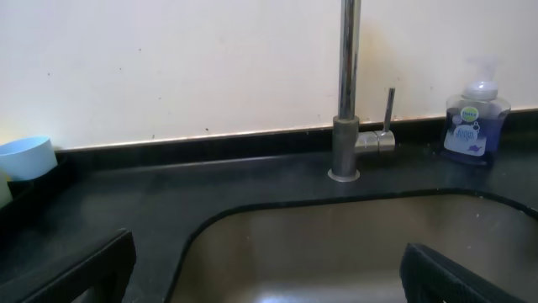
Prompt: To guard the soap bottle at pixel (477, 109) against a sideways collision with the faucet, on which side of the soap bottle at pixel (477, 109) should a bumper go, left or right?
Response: left

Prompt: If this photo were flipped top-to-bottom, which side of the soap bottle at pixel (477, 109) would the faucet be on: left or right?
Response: left

